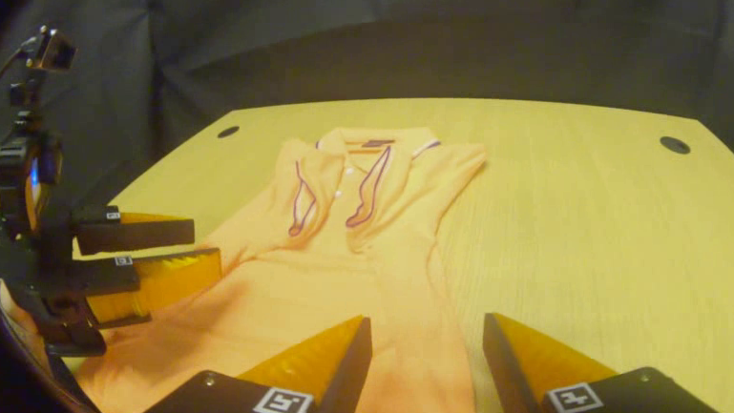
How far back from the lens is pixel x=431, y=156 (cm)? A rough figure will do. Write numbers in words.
Thirty-two centimetres.
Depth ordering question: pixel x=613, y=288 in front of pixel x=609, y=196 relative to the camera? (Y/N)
Y.
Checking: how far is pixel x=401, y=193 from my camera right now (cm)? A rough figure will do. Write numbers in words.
Twenty-nine centimetres.
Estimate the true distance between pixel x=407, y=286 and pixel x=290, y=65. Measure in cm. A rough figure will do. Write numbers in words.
Sixty-one centimetres.
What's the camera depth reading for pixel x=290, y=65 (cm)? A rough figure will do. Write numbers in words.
Sixty-one centimetres.
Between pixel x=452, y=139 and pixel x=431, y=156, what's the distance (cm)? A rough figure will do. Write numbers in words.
Ten centimetres.
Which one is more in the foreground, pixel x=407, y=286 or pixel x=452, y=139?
Pixel x=407, y=286.
